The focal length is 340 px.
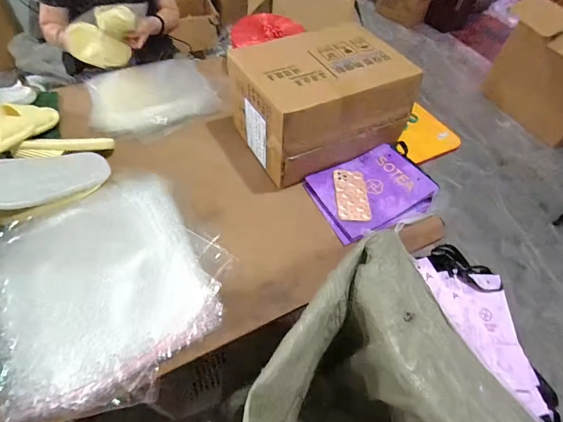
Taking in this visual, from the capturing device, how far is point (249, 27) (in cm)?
108.2

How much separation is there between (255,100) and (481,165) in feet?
4.957

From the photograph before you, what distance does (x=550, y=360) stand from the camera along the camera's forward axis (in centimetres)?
134.5

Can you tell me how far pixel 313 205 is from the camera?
838 millimetres

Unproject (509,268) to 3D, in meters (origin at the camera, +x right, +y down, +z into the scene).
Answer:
(0.959, 0.240, 1.423)

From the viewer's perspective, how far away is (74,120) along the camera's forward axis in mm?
1010

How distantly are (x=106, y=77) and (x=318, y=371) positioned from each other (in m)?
1.139

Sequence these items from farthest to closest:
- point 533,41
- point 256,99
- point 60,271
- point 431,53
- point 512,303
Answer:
point 431,53 → point 533,41 → point 512,303 → point 256,99 → point 60,271

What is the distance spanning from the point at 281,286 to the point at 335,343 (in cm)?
40.7

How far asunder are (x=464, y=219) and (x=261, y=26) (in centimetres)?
111.8

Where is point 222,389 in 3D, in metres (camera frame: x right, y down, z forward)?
(-0.197, 0.597, 1.141)

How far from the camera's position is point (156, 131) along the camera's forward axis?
941 millimetres

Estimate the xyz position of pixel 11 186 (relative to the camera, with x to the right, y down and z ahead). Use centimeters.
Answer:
(-56.2, -5.0, 71.4)

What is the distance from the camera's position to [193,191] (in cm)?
83.8

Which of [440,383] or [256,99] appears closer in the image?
[440,383]

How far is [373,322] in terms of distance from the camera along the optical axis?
0.626 meters

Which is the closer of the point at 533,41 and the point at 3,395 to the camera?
the point at 3,395

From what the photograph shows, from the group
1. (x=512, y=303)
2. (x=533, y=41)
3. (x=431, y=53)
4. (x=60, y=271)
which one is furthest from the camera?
(x=431, y=53)

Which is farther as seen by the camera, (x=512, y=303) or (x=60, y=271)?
(x=512, y=303)

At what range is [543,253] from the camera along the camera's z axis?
1.420 m

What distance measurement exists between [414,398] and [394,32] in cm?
244.8

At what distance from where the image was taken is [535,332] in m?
1.379

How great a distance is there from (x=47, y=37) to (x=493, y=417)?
1.576 m
